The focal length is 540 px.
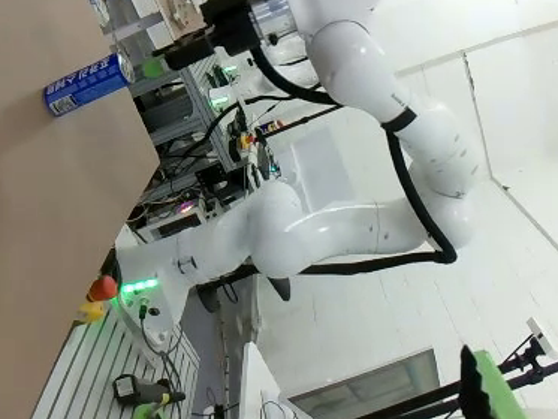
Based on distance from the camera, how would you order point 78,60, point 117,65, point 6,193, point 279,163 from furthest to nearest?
point 279,163 > point 78,60 > point 117,65 > point 6,193

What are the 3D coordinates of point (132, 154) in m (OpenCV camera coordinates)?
(-0.281, -0.106, 1.010)

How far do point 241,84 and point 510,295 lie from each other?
2.33m

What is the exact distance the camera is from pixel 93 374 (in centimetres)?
86.0

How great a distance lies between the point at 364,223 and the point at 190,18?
217.4 centimetres

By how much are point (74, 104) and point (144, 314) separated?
46.6 cm

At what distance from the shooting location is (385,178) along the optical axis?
4827 millimetres

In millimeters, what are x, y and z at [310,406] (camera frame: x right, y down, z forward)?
(76, 469, 1235)

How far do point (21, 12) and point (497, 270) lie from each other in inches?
148.54

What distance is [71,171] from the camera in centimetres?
74.9

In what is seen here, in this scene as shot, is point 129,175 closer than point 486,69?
Yes

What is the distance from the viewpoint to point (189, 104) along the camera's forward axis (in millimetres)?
2806

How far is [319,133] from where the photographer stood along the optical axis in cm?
307.0

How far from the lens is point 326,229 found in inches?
38.46

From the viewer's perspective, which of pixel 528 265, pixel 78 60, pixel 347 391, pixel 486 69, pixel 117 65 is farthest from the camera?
pixel 486 69

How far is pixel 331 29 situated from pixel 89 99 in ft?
1.20

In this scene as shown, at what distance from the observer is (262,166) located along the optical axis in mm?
3126

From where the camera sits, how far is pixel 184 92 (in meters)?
2.86

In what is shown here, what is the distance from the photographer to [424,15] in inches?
165.78

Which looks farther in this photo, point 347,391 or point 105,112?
point 347,391

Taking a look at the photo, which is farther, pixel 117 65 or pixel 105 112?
pixel 105 112

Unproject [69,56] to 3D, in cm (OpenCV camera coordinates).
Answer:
(-35.6, -26.4, 85.4)

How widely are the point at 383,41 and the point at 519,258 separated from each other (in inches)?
81.78
